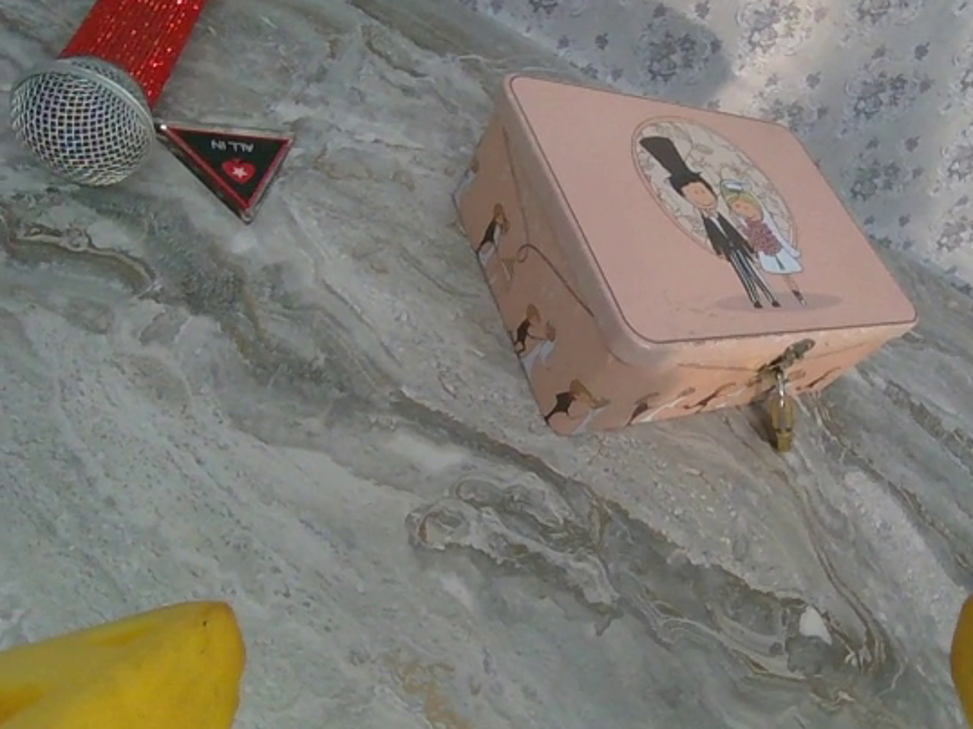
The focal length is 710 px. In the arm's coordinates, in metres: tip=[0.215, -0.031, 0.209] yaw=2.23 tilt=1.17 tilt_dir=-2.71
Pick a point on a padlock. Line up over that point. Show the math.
Padlock: pixel (780, 411)
Spot straight below the gripper: below the picture
Offset right in the picture ≈ 0.220 m
Offset up in the picture ≈ 0.217 m
Picture right, in the arm's axes = (cos(yaw), sin(yaw)) = (cos(2.23), sin(2.23)) = (-0.612, 0.790)
Picture up, in the arm's axes = (-sin(yaw), cos(yaw)) = (-0.790, -0.612)
Move = offset right · picture right + offset up · picture up = 0.220 · (-0.612, 0.790) + 0.217 · (-0.790, -0.612) = (-0.306, 0.041) m
New position = tip + move = (0.215, -0.031) + (-0.306, 0.041) = (-0.091, 0.010) m
Length of the move = √((-0.306)² + 0.041²) = 0.309 m
Already lined up (within 0.02 m)? 0.309 ≥ 0.02, so no
